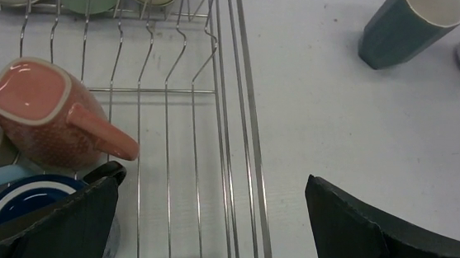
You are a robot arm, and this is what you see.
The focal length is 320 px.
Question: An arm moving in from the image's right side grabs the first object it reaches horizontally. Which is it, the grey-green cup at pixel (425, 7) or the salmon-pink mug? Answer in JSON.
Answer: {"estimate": "the grey-green cup"}

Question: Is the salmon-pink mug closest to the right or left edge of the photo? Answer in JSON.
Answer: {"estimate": "left"}

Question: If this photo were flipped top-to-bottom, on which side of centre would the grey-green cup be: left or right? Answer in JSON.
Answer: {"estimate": "right"}

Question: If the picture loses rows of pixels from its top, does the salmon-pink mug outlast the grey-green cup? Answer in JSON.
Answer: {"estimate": "yes"}

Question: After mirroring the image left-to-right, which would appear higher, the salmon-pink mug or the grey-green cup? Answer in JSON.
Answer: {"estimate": "the grey-green cup"}

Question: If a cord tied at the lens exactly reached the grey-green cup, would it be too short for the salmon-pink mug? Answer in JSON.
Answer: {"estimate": "no"}

